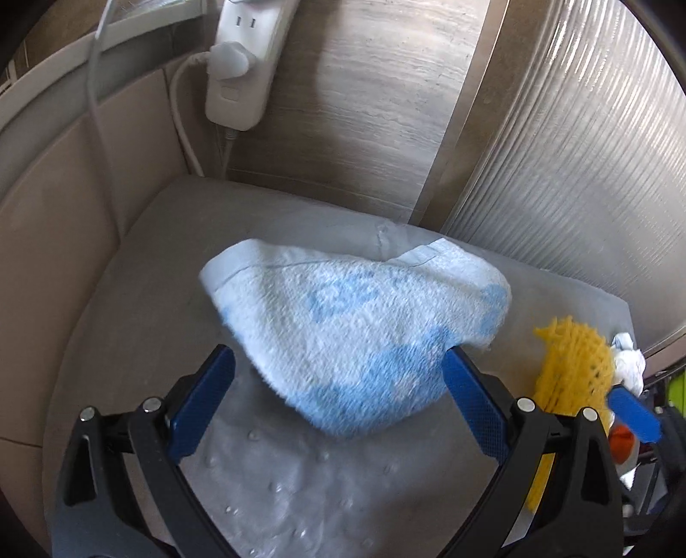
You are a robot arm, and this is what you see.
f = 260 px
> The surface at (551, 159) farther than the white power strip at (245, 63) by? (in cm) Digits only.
2.4
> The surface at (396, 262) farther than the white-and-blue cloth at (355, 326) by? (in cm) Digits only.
5.9
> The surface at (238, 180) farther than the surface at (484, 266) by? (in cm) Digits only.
13.1
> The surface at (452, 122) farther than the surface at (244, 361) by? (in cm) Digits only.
4.7
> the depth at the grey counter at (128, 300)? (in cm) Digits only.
11.8
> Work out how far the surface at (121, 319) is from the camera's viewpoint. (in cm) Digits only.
11.2
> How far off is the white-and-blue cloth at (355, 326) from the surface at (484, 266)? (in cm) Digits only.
8.8
